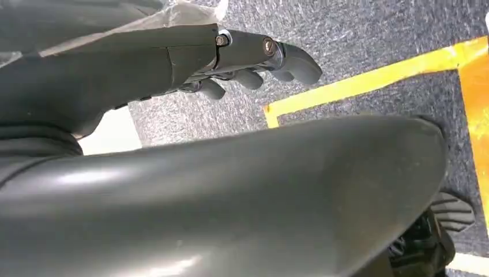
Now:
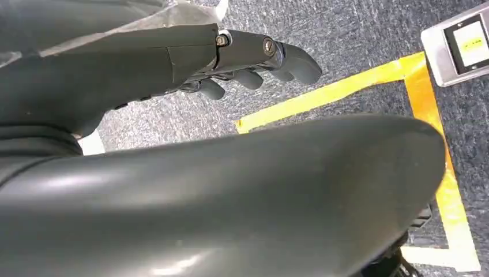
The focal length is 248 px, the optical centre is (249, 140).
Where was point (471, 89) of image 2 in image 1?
out of view
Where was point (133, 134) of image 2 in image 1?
[161, 115]
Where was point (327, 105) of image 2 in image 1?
[364, 95]
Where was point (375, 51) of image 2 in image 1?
[426, 36]
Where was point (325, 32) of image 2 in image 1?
[368, 13]
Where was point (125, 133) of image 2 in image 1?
[155, 113]
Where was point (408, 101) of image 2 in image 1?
[460, 94]
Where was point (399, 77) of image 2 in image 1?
[451, 65]
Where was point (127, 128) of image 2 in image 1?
[156, 109]
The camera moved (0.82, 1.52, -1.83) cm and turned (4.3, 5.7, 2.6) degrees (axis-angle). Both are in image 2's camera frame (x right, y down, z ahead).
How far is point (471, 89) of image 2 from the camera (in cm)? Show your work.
In image 1: out of view, so can't triangulate
Estimated depth ~ 47.2 cm
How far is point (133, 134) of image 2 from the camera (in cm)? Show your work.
In image 1: (161, 115)
Lens distortion: small
With the camera's turn undone = (161, 115) rotated by (-4.3, -5.7, -2.6) degrees = (132, 138)
Disparity in y = 138 - 134 = 4 px, too small to triangulate
Estimated depth ~ 127.6 cm
